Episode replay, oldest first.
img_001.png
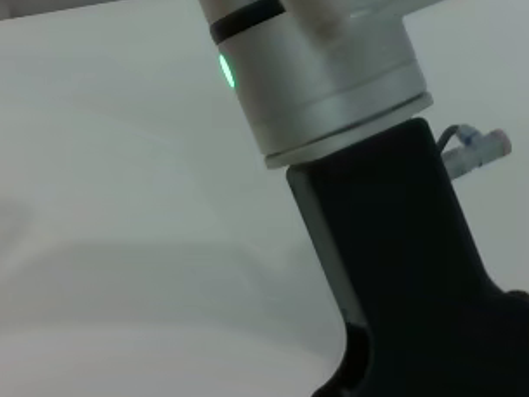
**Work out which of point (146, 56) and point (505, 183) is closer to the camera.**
Point (505, 183).

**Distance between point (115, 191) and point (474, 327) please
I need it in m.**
Around 0.294m.

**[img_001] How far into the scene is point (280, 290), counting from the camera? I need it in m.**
Around 0.496m.

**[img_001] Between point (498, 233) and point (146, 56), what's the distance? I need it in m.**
Around 0.283m.

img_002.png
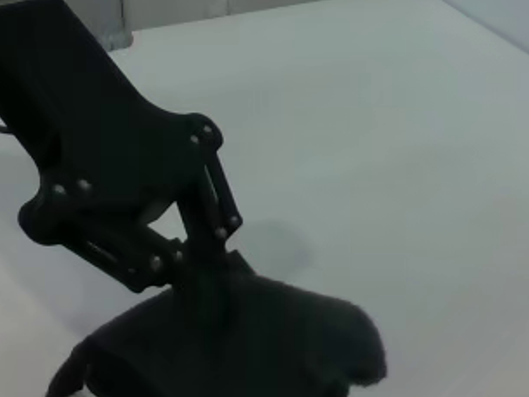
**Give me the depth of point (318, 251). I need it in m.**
Around 0.555m.

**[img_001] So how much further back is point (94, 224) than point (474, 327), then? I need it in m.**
Around 0.228m.

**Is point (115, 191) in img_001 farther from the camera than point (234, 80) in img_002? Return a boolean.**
False

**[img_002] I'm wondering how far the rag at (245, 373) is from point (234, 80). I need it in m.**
Around 0.358m.

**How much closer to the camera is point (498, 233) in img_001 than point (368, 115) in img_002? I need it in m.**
0.155m.

